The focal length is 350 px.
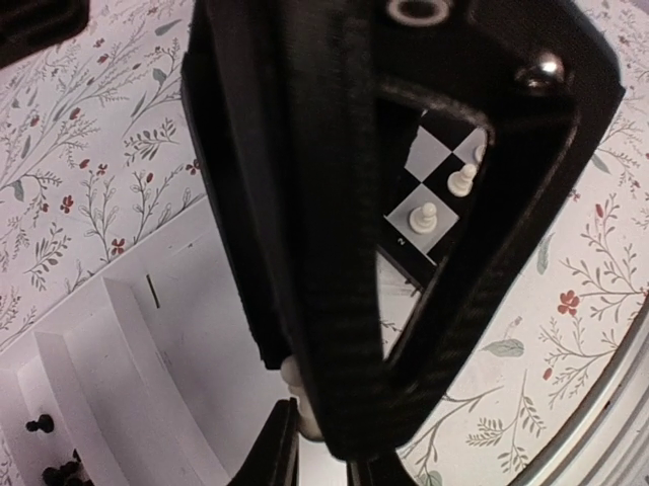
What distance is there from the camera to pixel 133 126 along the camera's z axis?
0.846 feet

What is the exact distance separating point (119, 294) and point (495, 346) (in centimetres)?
24.2

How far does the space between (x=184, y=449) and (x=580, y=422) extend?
26.4cm

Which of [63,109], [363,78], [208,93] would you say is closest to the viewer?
[363,78]

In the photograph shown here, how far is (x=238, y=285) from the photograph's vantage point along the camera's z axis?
0.253ft

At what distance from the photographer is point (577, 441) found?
0.161 metres

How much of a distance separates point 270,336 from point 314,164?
60 millimetres

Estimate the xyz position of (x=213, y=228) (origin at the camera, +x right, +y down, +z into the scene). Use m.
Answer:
(-0.072, -0.007, 0.222)

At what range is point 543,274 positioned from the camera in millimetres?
196

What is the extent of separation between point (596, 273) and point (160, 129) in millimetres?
351

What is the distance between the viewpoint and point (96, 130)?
0.263 metres

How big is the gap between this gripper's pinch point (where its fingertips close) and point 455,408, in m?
0.128

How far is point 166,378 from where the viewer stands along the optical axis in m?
0.194

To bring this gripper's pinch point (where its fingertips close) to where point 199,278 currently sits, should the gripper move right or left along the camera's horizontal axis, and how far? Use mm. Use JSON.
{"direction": "left", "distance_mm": 79}

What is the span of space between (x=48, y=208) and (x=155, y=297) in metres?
0.155

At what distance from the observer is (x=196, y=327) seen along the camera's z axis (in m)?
0.205

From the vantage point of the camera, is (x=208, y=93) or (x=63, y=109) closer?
(x=208, y=93)

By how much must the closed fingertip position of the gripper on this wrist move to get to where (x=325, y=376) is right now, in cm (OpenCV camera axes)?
(0.0, -3.5, -5.4)

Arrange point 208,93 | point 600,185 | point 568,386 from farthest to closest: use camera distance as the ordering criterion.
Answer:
point 600,185, point 568,386, point 208,93

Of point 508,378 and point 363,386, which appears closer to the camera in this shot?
point 363,386

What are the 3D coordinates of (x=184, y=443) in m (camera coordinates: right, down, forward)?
(-0.088, 0.132, 0.183)

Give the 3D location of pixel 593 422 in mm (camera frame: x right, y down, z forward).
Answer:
(187, 127, 163)

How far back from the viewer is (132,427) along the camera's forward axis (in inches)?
7.41

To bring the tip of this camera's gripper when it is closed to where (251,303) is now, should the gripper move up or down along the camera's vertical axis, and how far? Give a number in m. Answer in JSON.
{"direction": "up", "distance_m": 0.037}

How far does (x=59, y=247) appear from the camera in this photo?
0.765 ft

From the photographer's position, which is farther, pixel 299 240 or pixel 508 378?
pixel 508 378

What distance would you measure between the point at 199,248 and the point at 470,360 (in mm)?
186
